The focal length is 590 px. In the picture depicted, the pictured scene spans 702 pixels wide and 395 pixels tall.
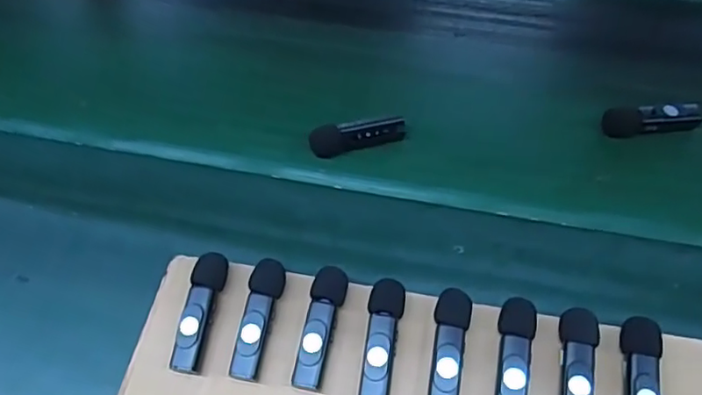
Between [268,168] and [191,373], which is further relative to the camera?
[268,168]

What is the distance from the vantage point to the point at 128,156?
41.5 cm

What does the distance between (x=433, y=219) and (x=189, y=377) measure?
169 millimetres

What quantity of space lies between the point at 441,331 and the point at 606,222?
0.137m

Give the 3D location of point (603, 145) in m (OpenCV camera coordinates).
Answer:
(0.172, -0.036, 0.401)

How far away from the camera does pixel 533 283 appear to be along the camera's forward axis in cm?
33.2

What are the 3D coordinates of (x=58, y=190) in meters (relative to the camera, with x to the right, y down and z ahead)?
(-0.192, -0.005, 0.386)

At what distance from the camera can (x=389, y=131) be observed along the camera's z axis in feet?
1.299

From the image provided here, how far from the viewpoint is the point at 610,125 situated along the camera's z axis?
1.307ft

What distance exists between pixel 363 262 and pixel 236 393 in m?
0.098

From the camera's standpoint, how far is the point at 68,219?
0.372m

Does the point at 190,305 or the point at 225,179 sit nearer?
the point at 190,305

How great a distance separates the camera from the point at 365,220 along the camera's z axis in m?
0.365

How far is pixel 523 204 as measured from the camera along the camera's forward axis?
14.89 inches

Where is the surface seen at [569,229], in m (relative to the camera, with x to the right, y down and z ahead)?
(0.135, 0.020, 0.363)

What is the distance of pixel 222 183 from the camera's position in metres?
0.391

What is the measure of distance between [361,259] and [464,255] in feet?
0.200

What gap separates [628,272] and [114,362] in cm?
29.4

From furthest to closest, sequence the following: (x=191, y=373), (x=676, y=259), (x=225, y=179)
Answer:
(x=225, y=179)
(x=676, y=259)
(x=191, y=373)

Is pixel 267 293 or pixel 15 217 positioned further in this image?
pixel 15 217

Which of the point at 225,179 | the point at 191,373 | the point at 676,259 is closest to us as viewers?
the point at 191,373

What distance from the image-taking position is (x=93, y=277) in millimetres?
349

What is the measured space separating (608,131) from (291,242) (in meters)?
0.228
